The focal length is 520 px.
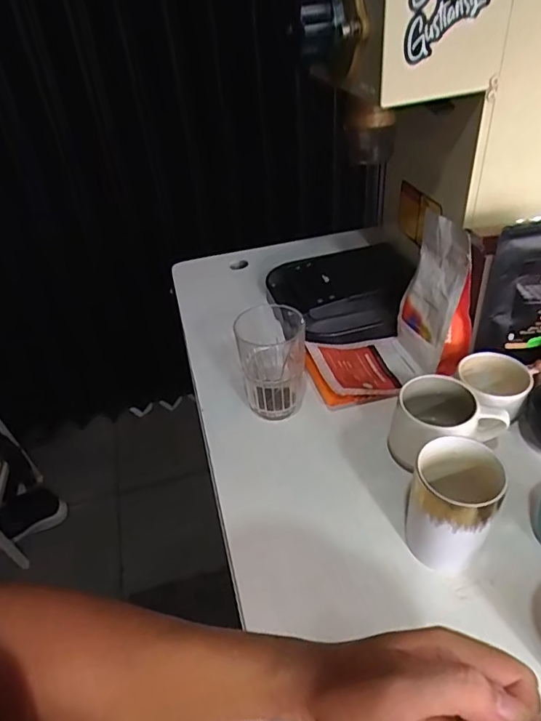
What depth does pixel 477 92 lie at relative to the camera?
1.802ft

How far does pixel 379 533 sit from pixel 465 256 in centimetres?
30.3

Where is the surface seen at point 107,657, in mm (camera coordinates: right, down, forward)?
(-94, 172, 298)

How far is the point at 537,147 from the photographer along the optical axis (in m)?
0.607

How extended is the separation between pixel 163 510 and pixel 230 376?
1.130 m

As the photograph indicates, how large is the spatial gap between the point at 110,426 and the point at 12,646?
186.1 cm

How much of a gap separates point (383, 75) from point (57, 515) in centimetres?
156.9

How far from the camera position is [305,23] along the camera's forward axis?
1.746 feet

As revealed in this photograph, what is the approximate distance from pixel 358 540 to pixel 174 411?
63.29 inches

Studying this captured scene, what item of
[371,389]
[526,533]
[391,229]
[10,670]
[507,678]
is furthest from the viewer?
[391,229]

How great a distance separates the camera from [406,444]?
1.727 ft

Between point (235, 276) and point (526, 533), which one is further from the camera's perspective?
point (235, 276)

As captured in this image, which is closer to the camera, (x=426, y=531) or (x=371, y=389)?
(x=426, y=531)

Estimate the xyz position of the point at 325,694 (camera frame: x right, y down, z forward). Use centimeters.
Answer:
(2.7, 16.7, 25.8)

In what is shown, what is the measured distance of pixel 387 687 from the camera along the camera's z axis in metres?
0.239

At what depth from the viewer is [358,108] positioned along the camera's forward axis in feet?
2.029

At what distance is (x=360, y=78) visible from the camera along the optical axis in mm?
567

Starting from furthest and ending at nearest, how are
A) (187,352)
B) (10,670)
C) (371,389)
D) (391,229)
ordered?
(391,229) → (187,352) → (371,389) → (10,670)

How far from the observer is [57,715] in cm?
29.1

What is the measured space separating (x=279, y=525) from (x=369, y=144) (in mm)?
477

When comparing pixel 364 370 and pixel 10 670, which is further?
pixel 364 370

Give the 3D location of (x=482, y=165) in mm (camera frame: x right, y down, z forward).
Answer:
(247, -228, 602)

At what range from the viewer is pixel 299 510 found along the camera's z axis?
0.539 m
